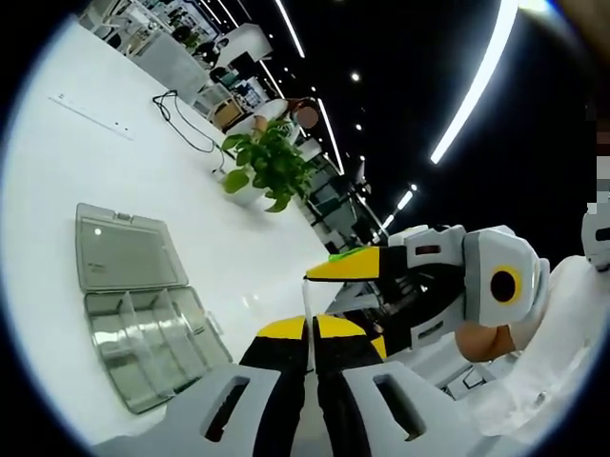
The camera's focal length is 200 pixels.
Does the surface at <396, 187> lie beyond 300 cm of the camera? (Y/N)
Answer: Y
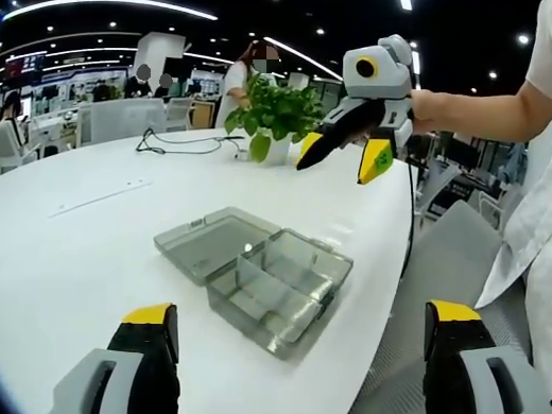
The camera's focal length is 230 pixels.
Does the box @ <273, 321> lie beyond 30 cm of the camera? (Y/N)
Answer: N
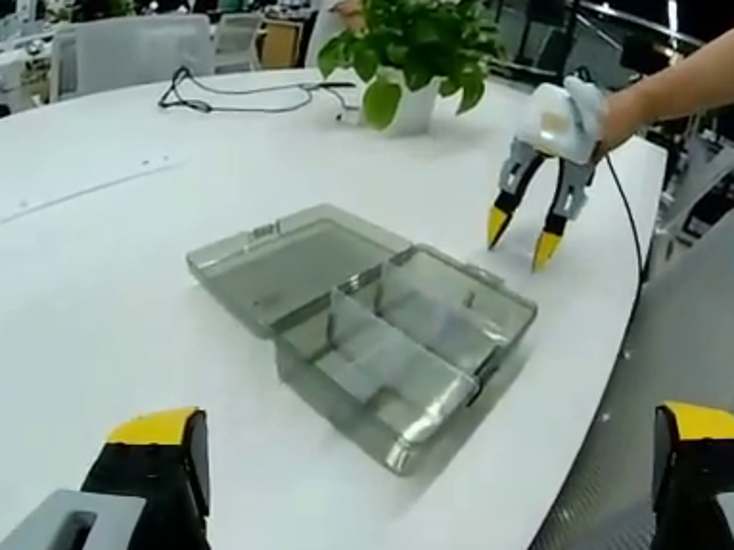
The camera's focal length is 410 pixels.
Does the surface at <121, 374> lie beyond 40 cm of the camera? (Y/N)
Answer: N
